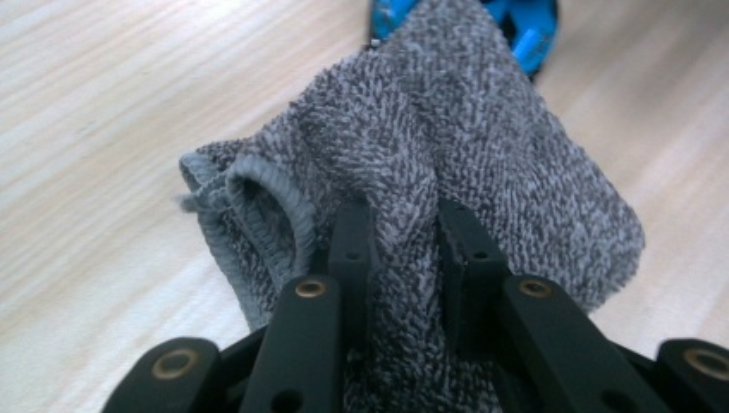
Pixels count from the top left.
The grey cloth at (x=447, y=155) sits 0.091 m from the camera.
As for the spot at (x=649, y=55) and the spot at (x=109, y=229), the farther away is the spot at (x=649, y=55).
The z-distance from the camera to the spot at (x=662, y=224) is 0.139 m.
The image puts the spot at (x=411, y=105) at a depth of 0.091 m.
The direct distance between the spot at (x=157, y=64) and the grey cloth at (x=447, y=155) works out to 0.116 m.
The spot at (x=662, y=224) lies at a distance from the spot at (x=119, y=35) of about 0.217 m.
